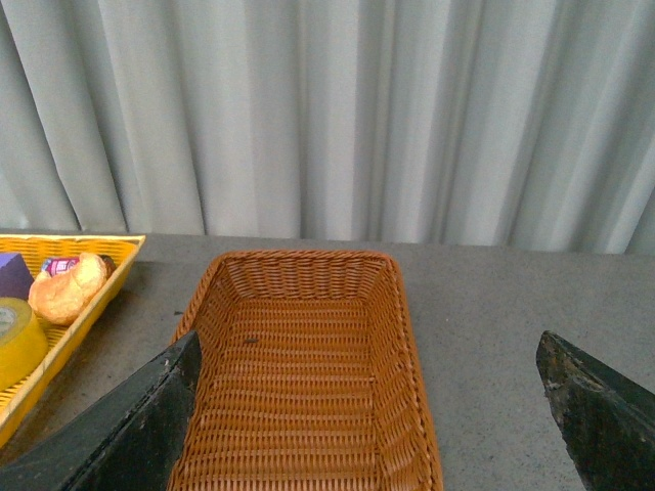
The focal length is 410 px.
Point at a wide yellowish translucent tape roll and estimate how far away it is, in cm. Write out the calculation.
Location: (24, 343)
Edge pixels: (24, 301), (24, 376)
Apparent size = 376 − 301 = 75 px
True size ≈ 8.8 cm
Distance = focal length × true size / apparent size = 410 × 8.8 / 75 = 48.1 cm
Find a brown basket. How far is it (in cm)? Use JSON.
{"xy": [310, 396], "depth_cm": 41.7}
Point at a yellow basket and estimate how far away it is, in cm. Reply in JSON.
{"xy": [22, 396], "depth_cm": 36.0}
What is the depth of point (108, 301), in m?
0.54
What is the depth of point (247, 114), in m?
0.61
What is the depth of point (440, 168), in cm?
67.6
